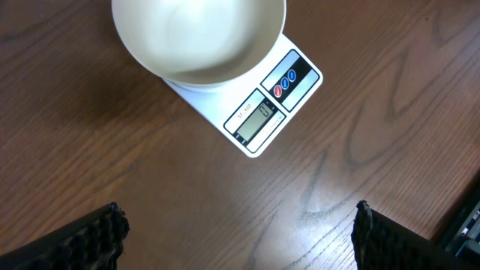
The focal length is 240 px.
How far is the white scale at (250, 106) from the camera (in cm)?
31.9
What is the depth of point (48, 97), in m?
0.314
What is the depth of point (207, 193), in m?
0.323
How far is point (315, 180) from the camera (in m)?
0.335
